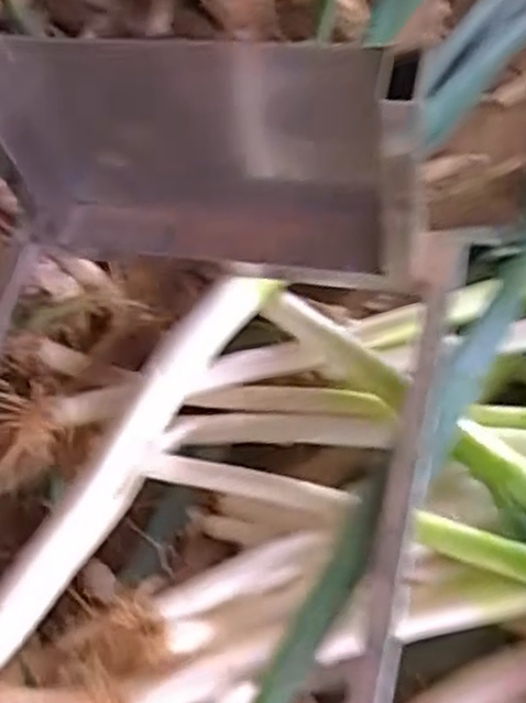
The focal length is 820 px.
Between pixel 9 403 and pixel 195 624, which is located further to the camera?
pixel 9 403

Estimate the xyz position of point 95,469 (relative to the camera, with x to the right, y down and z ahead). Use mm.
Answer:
(-118, 83, 567)

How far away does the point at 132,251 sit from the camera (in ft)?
2.125

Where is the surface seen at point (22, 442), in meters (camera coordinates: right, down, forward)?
(-0.177, 0.067, 0.591)

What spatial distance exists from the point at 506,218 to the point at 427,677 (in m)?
0.397

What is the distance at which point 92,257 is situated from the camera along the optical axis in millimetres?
655

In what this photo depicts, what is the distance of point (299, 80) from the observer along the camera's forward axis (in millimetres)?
682

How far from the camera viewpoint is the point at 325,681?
0.588 m

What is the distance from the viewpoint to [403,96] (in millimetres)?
433

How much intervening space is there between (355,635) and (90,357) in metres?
0.295

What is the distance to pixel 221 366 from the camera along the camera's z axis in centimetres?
62.7

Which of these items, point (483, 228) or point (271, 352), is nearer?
point (271, 352)

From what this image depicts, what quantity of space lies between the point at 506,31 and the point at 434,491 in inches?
18.19

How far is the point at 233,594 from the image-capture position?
541mm

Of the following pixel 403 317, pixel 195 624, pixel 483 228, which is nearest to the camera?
pixel 195 624

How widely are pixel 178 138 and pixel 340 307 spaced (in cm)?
21.0

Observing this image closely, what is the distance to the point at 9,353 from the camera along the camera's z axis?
645mm

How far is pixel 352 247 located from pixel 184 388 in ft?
0.533

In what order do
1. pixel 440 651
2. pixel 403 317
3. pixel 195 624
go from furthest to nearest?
pixel 403 317
pixel 440 651
pixel 195 624

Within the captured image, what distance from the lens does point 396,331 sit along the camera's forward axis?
646mm

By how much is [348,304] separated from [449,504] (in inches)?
7.36

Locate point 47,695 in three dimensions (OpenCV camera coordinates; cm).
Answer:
(-14.1, 22.5, 52.2)
